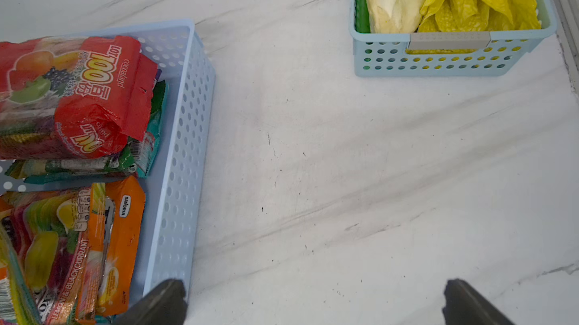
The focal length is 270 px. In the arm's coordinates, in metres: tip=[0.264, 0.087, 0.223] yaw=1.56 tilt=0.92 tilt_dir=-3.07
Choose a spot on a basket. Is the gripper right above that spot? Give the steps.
Basket: pixel (381, 58)
Spot straight below the gripper: (334, 286)
Offset right in the image ~ 0.065 m
Offset up in the image ~ 0.235 m
Image right, in the arm's axes = (cos(yaw), sin(yaw)) = (cos(1.56), sin(1.56)) = (0.011, 1.000)
Image up, in the arm's axes = (-sin(yaw), cos(yaw)) = (-1.000, 0.011)
Move = offset right * image right + offset up * image up = 0.065 * (0.011, 1.000) + 0.235 * (-1.000, 0.011) = (-0.234, 0.068) m
New position = tip + move = (0.264, 0.087) + (-0.234, 0.068) = (0.030, 0.155) m
Length of the move = sqrt((-0.234)**2 + 0.068**2) = 0.244 m
Lined up (within 0.02 m)? 0.244 >= 0.02, so no
